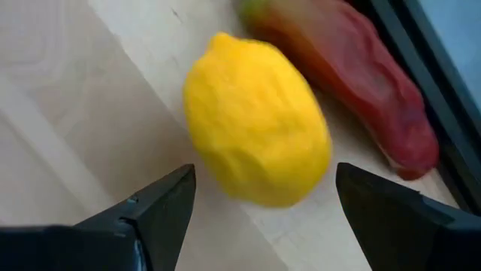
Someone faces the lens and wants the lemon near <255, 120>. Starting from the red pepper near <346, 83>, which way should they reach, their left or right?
right

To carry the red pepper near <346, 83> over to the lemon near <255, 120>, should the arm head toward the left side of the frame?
yes

